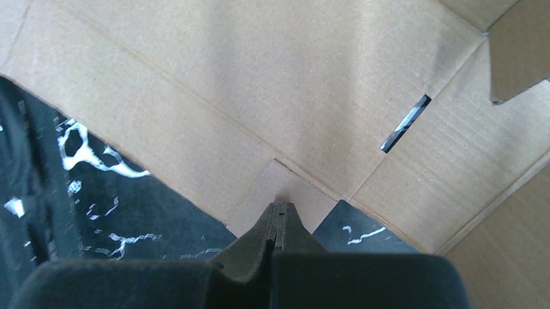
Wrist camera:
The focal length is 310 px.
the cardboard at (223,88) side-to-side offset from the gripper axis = 2.5 cm to the left
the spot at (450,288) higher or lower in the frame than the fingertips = lower
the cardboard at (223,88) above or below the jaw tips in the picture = above
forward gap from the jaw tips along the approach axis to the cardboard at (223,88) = 3.9 cm
